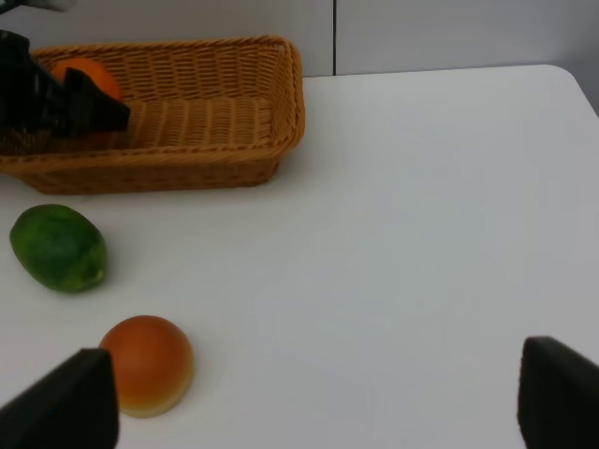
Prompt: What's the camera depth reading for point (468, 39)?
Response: 65.2 centimetres

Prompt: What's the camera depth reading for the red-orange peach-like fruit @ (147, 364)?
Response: 37.5 centimetres

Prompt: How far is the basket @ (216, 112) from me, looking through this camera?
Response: 64.0 centimetres

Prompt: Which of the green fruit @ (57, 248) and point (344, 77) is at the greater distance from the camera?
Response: point (344, 77)

